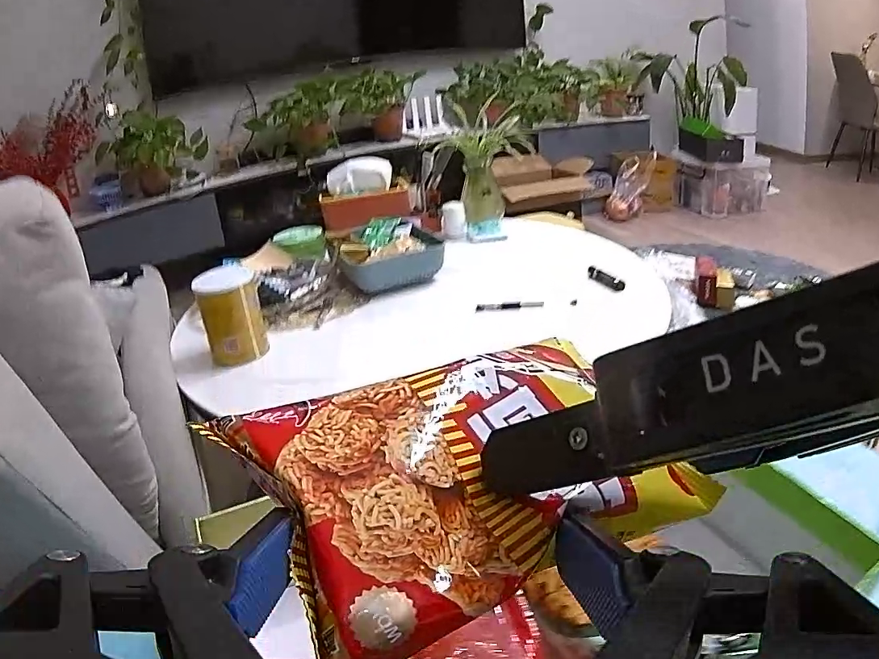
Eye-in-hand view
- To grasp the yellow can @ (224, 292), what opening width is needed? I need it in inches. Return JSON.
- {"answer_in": 3.1}
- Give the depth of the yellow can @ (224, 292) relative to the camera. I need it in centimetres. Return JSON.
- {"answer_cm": 73.8}
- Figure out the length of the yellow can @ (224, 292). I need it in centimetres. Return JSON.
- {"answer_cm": 13.5}
